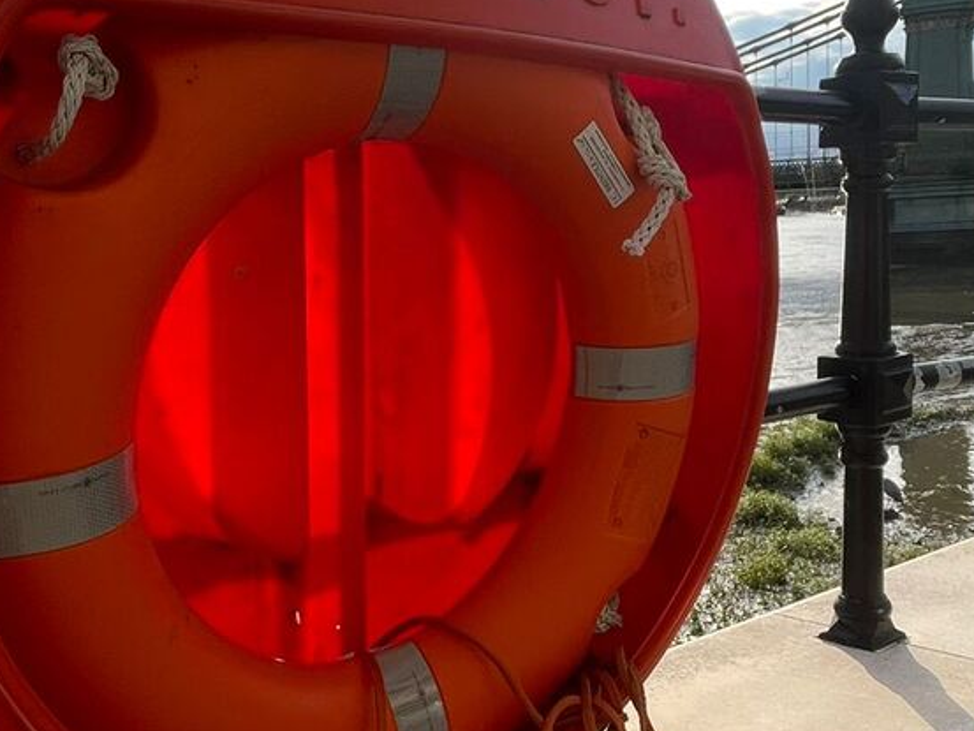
### Determine the physical width of the orange ring inner hole. Round it.
0.4 m

### How far is the black metal railing post at (870, 317) away from the orange ring inner hole at (353, 397)? Round it.
0.8 m

